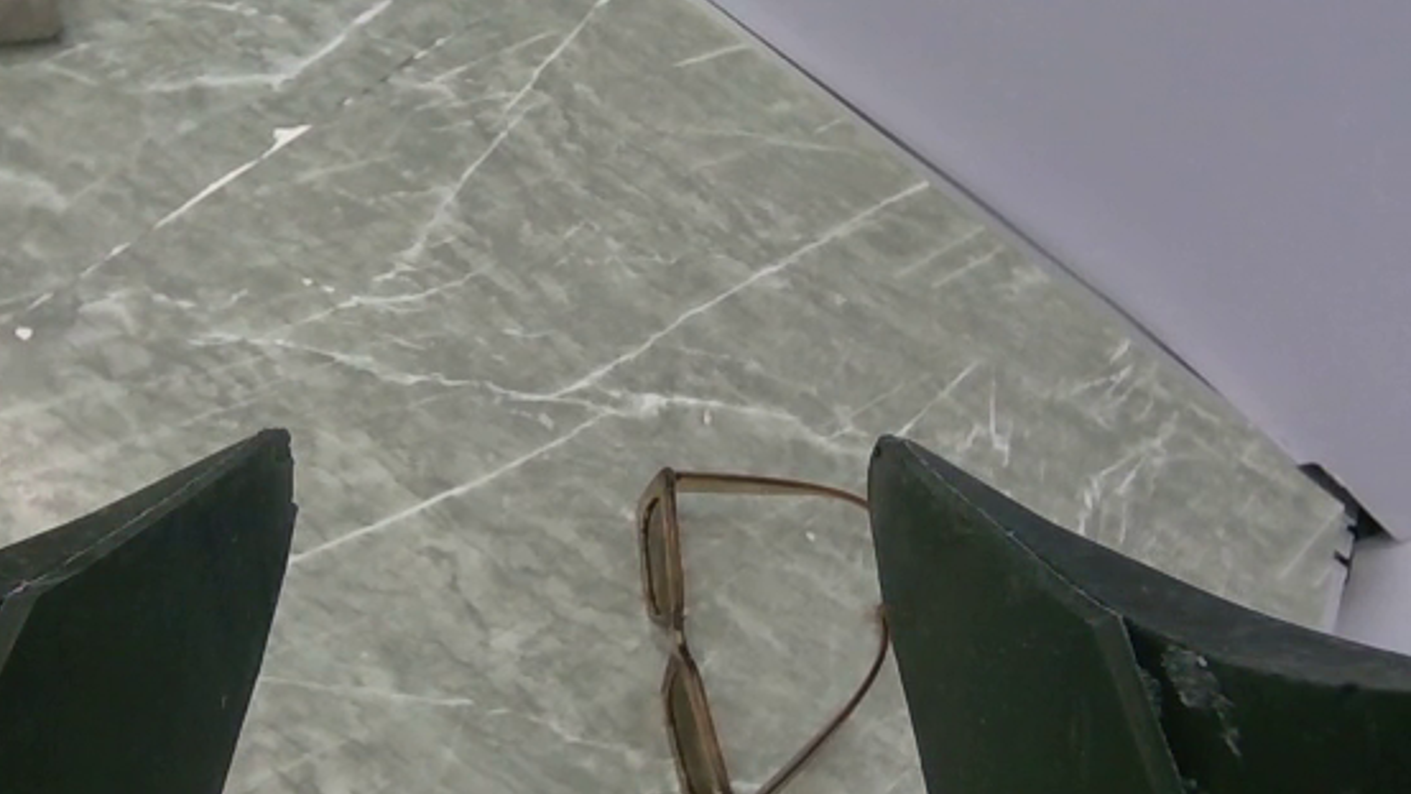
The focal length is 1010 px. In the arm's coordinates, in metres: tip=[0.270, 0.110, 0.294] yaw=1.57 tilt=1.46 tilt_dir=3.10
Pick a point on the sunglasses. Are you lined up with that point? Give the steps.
Sunglasses: pixel (700, 741)
Where the gripper would land if it went straight down: (391, 783)
Error right in the picture ≈ 0.119 m
Error up in the picture ≈ 0.019 m
Picture right, in the arm's axes = (cos(yaw), sin(yaw)) = (cos(1.57), sin(1.57)) = (0.001, 1.000)
Picture up, in the arm's axes = (-sin(yaw), cos(yaw)) = (-1.000, 0.001)
Move = error right × picture right + error up × picture up = 0.119 × (0.001, 1.000) + 0.019 × (-1.000, 0.001) = (-0.019, 0.119) m
Target = tip + move = (0.270, 0.110) + (-0.019, 0.119) = (0.251, 0.229) m
Length of the move = √((-0.019)² + 0.119²) = 0.121 m
Lined up (within 0.02 m)? 0.121 ≥ 0.02, so no
